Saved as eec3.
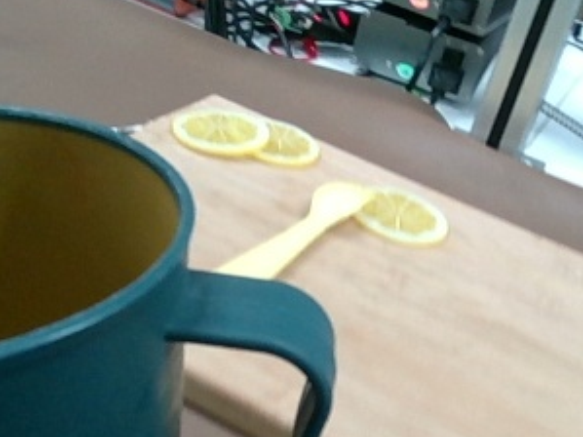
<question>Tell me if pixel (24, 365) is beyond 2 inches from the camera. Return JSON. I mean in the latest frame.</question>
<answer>{"value": true}</answer>
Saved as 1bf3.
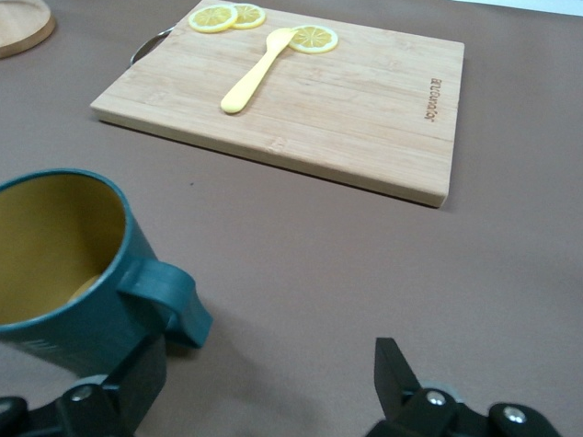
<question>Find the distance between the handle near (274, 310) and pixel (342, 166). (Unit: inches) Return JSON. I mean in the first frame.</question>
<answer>{"value_in": 14.4}</answer>
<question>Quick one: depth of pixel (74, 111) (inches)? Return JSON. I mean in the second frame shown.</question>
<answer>{"value_in": 13.9}</answer>
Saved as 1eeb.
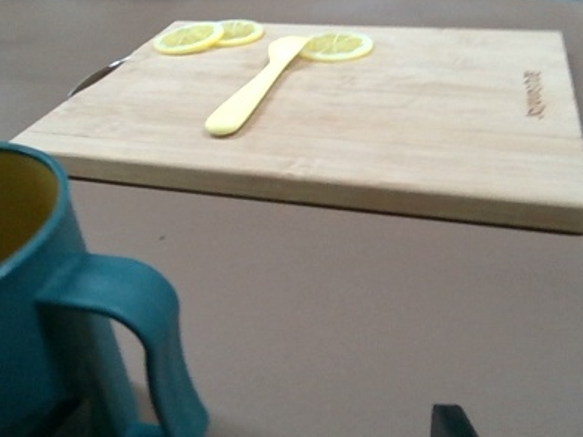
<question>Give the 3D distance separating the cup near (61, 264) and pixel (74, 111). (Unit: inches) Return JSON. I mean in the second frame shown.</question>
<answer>{"value_in": 8.2}</answer>
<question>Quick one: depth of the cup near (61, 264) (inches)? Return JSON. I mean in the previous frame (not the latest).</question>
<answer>{"value_in": 8.4}</answer>
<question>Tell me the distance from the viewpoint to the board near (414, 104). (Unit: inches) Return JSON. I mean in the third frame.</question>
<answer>{"value_in": 14.1}</answer>
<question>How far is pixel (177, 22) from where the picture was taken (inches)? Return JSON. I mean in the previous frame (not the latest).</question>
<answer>{"value_in": 18.2}</answer>
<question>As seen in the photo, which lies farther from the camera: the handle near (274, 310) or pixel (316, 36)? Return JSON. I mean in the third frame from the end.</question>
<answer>{"value": "pixel (316, 36)"}</answer>
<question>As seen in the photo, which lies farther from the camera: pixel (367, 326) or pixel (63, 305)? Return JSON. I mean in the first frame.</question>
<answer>{"value": "pixel (367, 326)"}</answer>
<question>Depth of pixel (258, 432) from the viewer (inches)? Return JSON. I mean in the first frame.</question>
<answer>{"value_in": 11.4}</answer>
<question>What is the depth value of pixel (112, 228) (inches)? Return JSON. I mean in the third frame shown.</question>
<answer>{"value_in": 11.9}</answer>
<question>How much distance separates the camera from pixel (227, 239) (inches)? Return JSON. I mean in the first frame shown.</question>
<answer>{"value_in": 15.0}</answer>
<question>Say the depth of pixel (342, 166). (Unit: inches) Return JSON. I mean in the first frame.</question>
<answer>{"value_in": 18.9}</answer>
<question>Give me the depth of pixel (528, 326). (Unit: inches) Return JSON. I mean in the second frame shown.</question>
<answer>{"value_in": 9.1}</answer>
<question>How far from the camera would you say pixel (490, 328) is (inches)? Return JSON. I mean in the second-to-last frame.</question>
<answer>{"value_in": 9.1}</answer>
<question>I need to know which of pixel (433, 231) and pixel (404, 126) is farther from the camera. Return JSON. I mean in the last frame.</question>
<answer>{"value": "pixel (404, 126)"}</answer>
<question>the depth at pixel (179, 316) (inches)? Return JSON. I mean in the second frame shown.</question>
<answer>{"value_in": 6.3}</answer>
